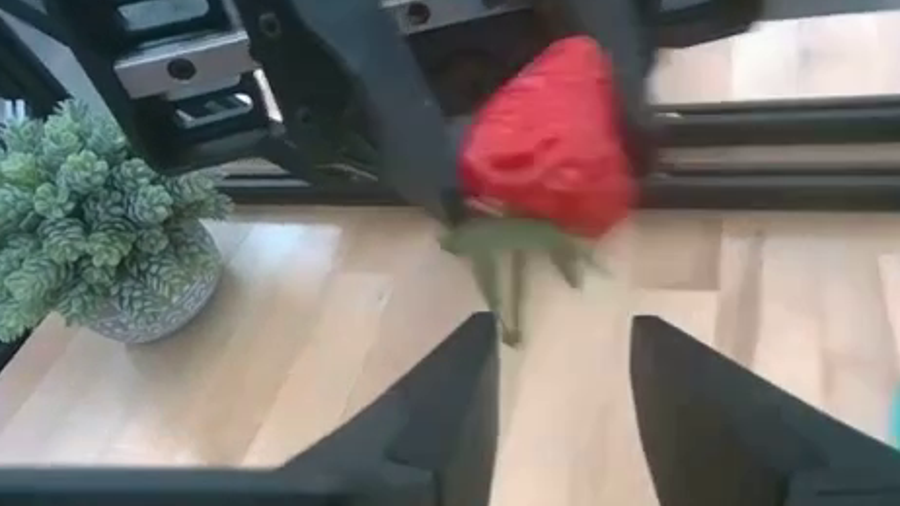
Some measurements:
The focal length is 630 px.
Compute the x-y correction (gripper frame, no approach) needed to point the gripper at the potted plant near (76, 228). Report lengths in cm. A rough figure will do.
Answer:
It's 23 cm left and 4 cm down.
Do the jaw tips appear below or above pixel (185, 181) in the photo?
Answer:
In the photo, the jaw tips are below pixel (185, 181).
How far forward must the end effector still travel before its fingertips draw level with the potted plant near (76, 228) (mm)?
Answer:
About 206 mm, forward only.
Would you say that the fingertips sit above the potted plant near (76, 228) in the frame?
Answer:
No.
